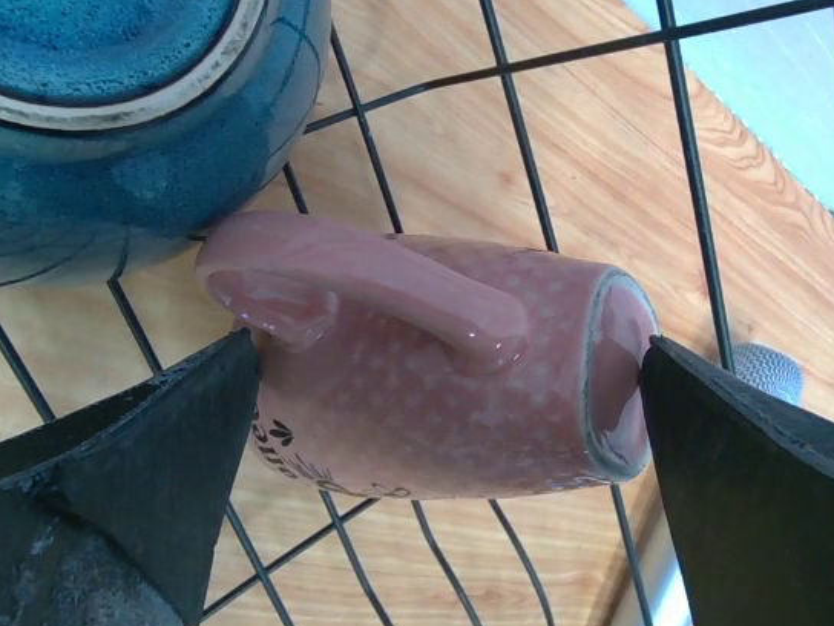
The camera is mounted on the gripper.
**How wide must the gripper open to fit around the pink mug at 453,350?**
5.6 centimeters

**What's the range from the camera to the pink mug at 453,350?**
12.9 centimeters

**What's your best estimate of how long the pink mug at 453,350 is?**
8.3 centimeters

